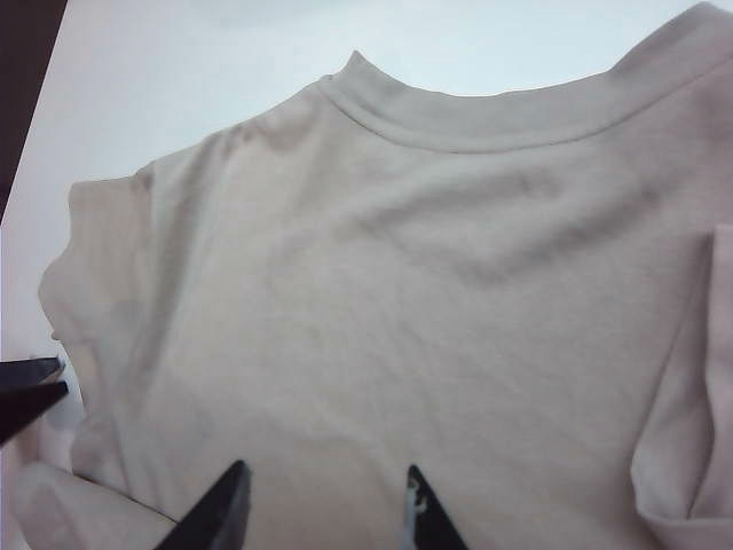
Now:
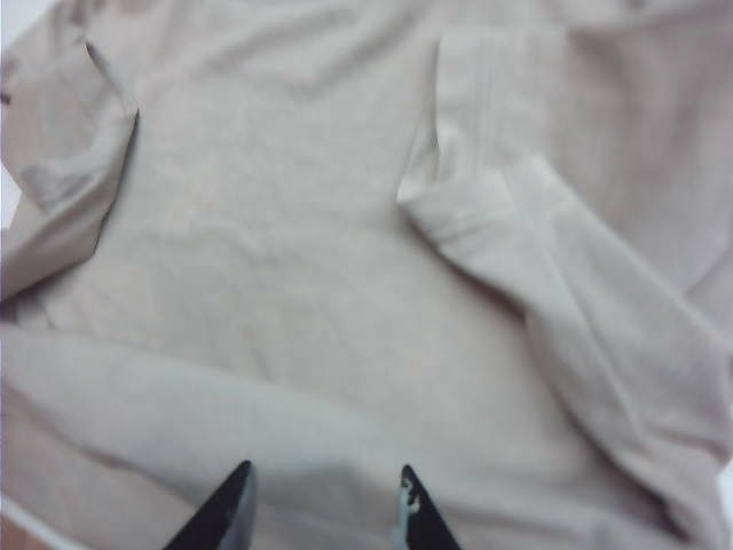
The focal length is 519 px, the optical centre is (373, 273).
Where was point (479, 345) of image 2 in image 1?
out of view
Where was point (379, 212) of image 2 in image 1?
[593, 485]
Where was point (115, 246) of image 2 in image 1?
[232, 422]
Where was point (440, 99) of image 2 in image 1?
[716, 335]
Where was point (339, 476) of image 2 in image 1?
out of view
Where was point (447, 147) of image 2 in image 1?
[724, 413]
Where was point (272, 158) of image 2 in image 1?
[428, 358]
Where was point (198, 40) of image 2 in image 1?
[347, 192]
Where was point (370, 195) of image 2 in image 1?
[577, 452]
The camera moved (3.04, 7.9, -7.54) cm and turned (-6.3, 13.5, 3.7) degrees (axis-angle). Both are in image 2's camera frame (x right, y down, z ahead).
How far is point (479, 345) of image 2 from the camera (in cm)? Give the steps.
Same point in image 1: out of view, so can't triangulate
Estimated depth ~ 24.3 cm
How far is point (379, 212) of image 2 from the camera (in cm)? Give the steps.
Same point in image 1: (593, 485)
Lens distortion: small
Without the rotation = (593, 485) rotated by (6.3, -13.5, -3.7) degrees = (464, 400)
Shift in y = 400 - 212 = 188 px
Pixels from centre = 400 - 273 = 127 px
Depth = (focal length * move down - pixels from centre * move ahead) / shift = (519 * 7.9 - 127 * (-7.54)) / 188 = (4100.1 - (-957.58)) / 188 = 5057.68 / 188 = 26.9 cm
